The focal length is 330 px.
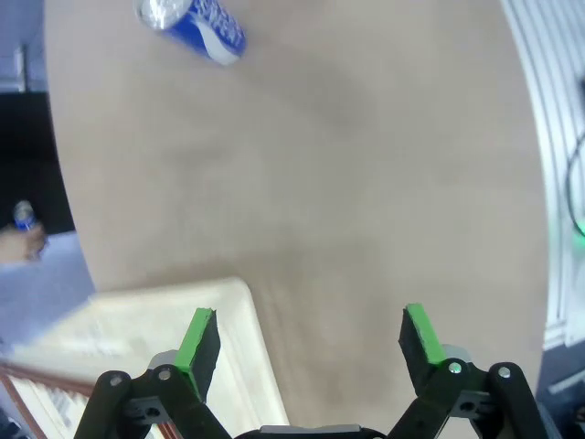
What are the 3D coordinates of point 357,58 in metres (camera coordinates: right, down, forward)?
(0.066, -0.166, 0.297)

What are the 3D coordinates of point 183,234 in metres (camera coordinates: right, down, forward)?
(-0.126, 0.011, 0.371)

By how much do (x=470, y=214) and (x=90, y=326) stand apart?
0.435 meters

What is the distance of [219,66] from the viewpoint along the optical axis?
32.0cm

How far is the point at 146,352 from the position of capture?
23.9cm

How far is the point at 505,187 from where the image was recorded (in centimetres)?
29.9

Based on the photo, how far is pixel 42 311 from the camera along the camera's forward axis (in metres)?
1.664

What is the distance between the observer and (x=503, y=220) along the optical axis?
1.006ft

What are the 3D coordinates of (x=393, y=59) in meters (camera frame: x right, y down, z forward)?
(0.101, -0.164, 0.292)

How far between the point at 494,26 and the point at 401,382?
0.428 m

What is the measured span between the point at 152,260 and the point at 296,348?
0.207 metres

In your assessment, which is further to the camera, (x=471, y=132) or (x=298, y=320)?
(x=298, y=320)

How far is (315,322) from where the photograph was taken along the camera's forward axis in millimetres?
366

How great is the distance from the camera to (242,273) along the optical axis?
368 mm

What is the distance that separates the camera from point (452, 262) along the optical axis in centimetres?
32.6

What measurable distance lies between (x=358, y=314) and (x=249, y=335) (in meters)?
0.123

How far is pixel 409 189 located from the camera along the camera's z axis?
31.8 cm

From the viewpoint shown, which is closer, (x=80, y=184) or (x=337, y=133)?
(x=337, y=133)

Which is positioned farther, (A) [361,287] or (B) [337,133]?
(A) [361,287]

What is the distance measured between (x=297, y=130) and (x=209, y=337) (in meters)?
0.247

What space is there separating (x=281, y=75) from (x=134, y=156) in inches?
7.68
